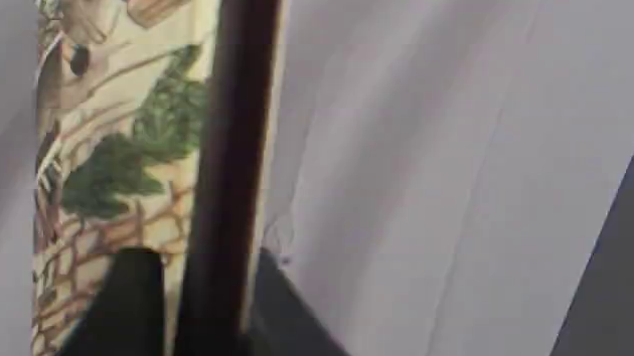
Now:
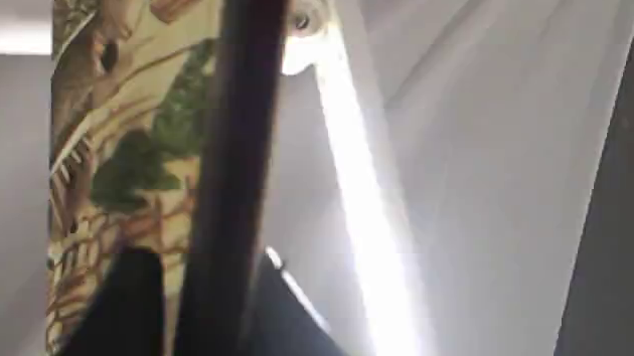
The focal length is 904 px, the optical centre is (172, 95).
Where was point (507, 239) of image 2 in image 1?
[616, 12]
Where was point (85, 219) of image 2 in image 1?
moved
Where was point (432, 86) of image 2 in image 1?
out of view
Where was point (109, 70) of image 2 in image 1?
moved
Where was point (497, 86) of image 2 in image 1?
out of view
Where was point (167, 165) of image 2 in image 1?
moved
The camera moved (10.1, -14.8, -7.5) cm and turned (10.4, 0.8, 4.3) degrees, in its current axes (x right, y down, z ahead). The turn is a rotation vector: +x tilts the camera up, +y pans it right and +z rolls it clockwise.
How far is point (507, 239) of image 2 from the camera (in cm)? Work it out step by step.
Match in image 1: (616, 12)
Lens distortion: small
With the camera's turn undone = (616, 12) rotated by (-10.4, -0.8, -4.3) degrees = (598, 144)
Parallax in y = 144 - 239 = -95 px
Pixels from centre = 144 - 95 = 49 px
Depth = (focal length * move down - pixels from centre * move ahead) / parallax = (904 * (-14.8) - 49 * (-7.5)) / (-95) = (-13379.2 - (-367.5)) / (-95) = -13011.7 / (-95) = 137.0 cm
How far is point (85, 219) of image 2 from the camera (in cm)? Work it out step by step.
Match in image 1: it moved, so can't triangulate
Depth ~ 16.8 cm
